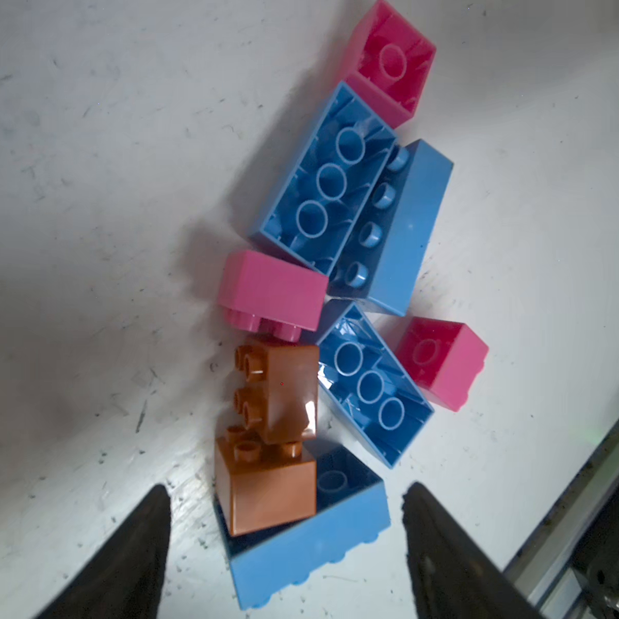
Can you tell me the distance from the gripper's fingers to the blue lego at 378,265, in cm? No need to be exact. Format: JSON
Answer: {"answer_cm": 8}
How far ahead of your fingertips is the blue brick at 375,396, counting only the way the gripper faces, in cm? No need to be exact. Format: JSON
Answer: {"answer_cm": 5}
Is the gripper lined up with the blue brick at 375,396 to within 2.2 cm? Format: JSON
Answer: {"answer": false}
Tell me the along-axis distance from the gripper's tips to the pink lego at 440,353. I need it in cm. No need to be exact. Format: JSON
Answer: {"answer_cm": 6}
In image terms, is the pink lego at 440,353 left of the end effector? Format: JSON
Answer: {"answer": false}
